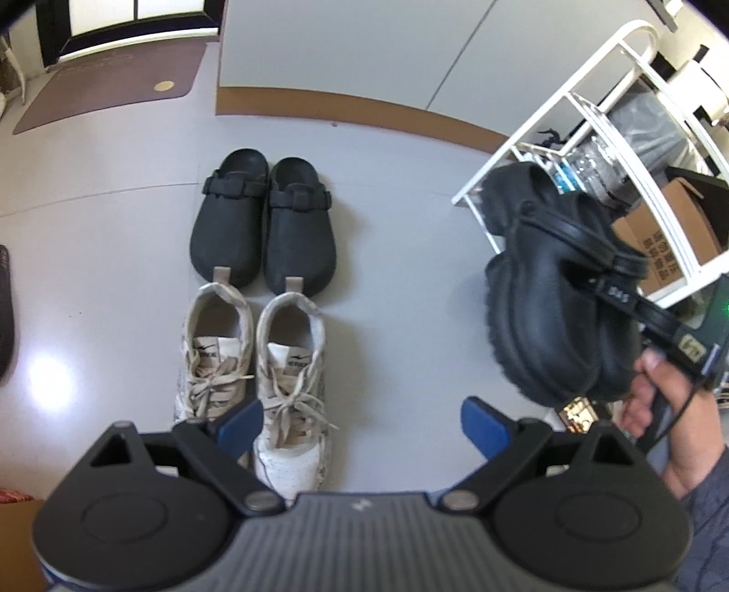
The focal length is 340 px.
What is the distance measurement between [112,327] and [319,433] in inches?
14.07

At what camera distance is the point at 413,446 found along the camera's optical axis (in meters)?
0.508

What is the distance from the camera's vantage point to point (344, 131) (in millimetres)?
715

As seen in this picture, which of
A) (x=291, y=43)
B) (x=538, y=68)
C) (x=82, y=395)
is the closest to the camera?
(x=82, y=395)

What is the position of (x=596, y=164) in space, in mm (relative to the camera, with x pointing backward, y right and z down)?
(-771, 730, -491)

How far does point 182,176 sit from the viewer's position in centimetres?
54.1

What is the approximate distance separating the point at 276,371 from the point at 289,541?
35.3 cm

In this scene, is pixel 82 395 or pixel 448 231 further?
pixel 448 231

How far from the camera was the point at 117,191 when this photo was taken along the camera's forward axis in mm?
489

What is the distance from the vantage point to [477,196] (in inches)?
29.71

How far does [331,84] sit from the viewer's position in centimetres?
60.2

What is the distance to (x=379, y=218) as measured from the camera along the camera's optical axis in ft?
2.119

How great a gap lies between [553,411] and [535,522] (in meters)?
0.705

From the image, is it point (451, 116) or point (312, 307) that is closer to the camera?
point (312, 307)

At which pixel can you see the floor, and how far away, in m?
(114, 205), 0.477 m

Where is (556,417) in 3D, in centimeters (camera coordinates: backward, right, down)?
(-61.9, 42.1, 20.6)

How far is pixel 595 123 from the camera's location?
40.2cm

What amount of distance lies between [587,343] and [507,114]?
2.563 feet
